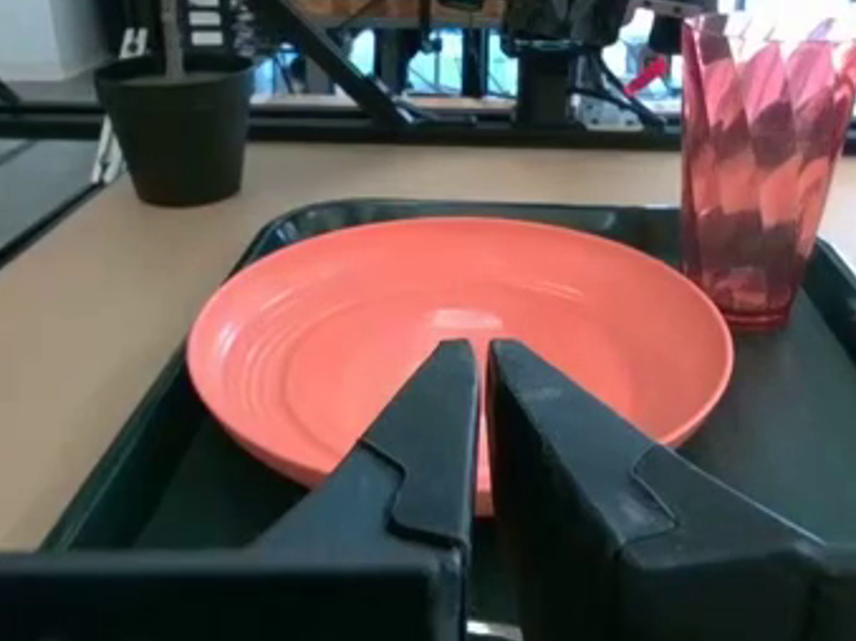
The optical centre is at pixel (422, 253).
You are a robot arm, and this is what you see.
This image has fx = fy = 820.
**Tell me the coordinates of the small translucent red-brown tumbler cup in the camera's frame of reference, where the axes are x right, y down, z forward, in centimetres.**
[17.7, -9.0, 40.4]

